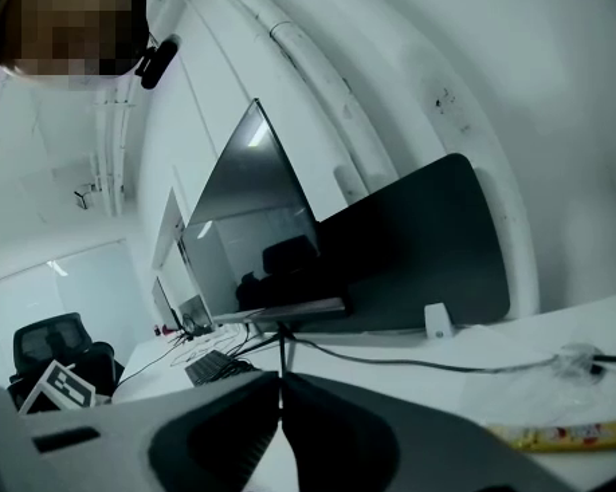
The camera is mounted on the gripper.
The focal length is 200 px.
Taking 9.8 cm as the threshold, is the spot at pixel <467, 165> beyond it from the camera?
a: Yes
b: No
a: Yes
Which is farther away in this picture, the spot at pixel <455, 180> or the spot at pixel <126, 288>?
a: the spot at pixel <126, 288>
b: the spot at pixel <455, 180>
a: the spot at pixel <126, 288>
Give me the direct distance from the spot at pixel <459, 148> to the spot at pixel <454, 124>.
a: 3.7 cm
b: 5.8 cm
a: 3.7 cm
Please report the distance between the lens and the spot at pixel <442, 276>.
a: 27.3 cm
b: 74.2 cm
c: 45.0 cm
a: 27.3 cm
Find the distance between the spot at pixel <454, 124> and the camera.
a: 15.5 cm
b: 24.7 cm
b: 24.7 cm
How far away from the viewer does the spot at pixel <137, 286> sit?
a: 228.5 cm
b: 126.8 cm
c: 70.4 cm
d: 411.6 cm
a: 228.5 cm
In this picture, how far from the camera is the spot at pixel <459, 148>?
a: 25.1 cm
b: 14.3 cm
a: 25.1 cm
